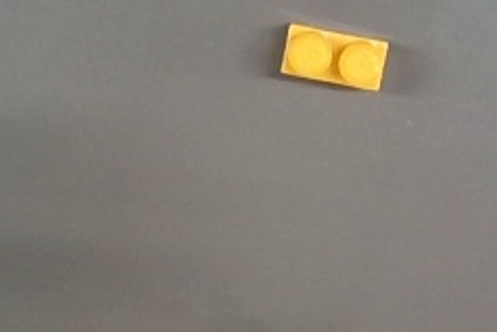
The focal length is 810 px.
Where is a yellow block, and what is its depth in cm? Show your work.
Location: (343, 59)
Opposite edges: (286, 47), (383, 67)
Apparent size = sqrt((383 - 286)**2 + (67 - 47)**2) = 99 px
Real size ~ 5.9 cm
Depth = focal length * real size / apparent size = 810 * 5.9 / 99 = 48.3 cm
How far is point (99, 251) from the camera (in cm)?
57.2
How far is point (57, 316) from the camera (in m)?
0.584
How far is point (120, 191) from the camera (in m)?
0.561
